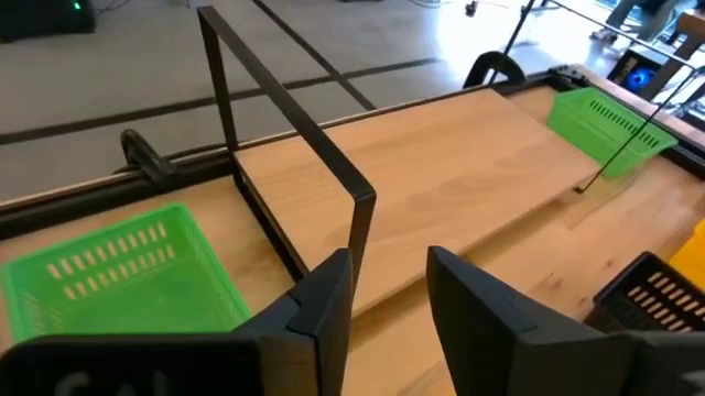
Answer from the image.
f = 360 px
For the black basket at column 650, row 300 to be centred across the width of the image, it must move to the left.
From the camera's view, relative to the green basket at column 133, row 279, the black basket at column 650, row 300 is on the right.
